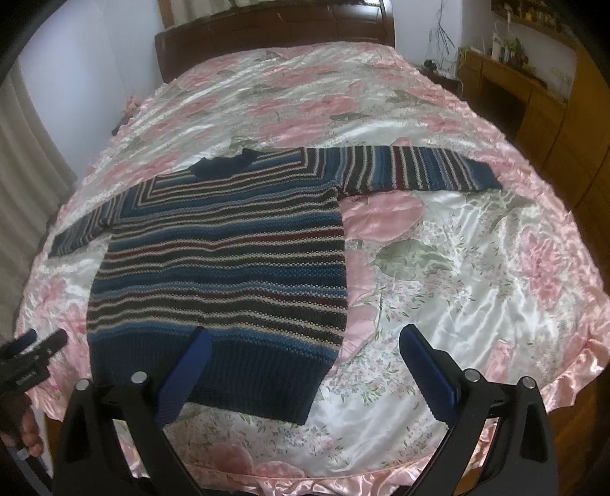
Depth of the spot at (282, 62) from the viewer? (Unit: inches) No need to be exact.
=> 39
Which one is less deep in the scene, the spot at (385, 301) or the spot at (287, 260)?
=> spot at (385, 301)
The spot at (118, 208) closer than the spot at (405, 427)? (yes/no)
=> no
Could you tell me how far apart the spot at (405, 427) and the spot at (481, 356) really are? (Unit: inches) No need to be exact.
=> 5
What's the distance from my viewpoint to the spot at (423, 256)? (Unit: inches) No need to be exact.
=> 12
